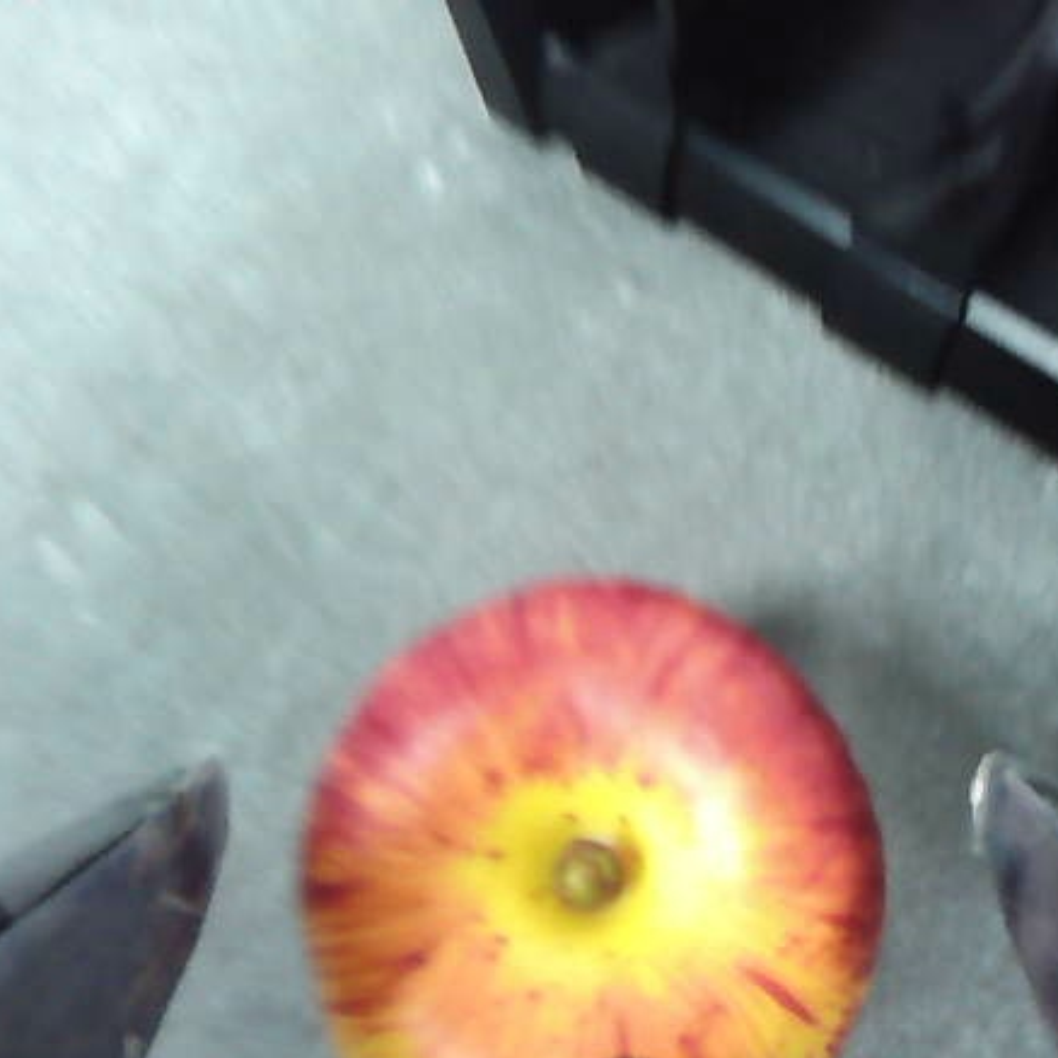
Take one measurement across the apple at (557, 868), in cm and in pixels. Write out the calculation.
Physical size ≈ 6.1 cm
Opposite edges: (302, 875), (882, 861)
Apparent size = √((882 - 302)² + (875 - 861)²) = 580 px
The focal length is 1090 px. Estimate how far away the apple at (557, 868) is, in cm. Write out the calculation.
Depth = focal length × physical size / apparent size = 1090 × 6.1 / 580 = 11.5 cm
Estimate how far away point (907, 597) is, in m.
0.179
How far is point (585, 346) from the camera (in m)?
0.204
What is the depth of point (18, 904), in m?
0.092
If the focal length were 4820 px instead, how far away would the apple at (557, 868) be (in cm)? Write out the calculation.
Depth = focal length × physical size / apparent size = 4820 × 6.1 / 580 = 50.7 cm
